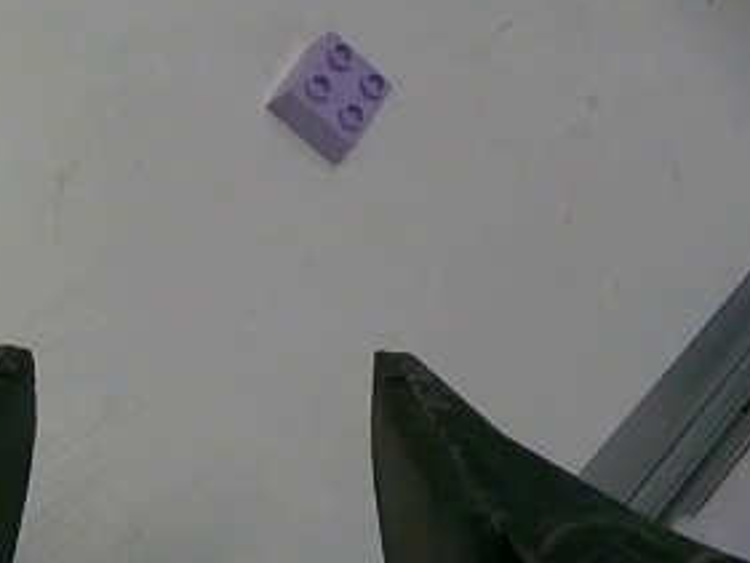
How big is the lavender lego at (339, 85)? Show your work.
Real size ≈ 3.7 cm
Edge pixels: (299, 137), (362, 58)
Apparent size = sqrt((362 - 299)^2 + (137 - 58)^2) = 101 px
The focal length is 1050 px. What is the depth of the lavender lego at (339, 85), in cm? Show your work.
Depth = focal length * real size / apparent size = 1050 * 3.7 / 101 = 38.5 cm
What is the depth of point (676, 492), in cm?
43.0
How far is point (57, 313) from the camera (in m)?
0.34
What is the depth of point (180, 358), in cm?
35.2
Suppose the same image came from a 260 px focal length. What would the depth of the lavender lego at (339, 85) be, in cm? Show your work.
Depth = focal length * real size / apparent size = 260 * 3.7 / 101 = 9.5 cm
